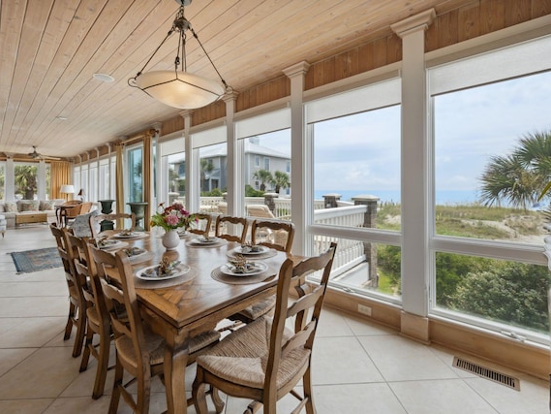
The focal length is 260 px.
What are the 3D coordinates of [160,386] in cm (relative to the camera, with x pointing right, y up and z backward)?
(-76, -118, -169)

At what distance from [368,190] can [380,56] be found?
4.21ft

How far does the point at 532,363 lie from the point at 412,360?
765mm

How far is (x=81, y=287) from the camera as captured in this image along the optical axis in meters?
1.74

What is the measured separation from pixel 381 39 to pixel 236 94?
2.03 metres

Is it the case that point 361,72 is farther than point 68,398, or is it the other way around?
point 361,72

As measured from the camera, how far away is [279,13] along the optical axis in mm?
2098

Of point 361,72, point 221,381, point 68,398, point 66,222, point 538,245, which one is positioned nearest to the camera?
point 221,381

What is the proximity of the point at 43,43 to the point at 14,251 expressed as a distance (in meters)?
4.88

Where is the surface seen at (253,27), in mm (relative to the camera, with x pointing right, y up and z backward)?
(-200, 1594, -2287)

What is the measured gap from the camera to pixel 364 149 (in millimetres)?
2777

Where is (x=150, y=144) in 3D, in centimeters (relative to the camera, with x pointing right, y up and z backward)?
(-260, 129, -533)

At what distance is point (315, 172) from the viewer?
3.11 m

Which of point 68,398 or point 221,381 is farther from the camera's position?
point 68,398

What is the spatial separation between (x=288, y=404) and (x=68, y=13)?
130 inches

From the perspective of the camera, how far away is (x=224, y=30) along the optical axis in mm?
2310

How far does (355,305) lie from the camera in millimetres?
2653

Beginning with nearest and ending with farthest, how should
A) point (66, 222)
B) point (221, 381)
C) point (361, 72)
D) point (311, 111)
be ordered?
point (221, 381) → point (361, 72) → point (311, 111) → point (66, 222)

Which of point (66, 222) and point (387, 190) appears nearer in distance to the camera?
point (387, 190)

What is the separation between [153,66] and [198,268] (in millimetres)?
2547

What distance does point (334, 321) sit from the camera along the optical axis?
8.38ft

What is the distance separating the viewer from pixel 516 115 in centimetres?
194

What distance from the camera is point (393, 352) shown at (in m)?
2.06
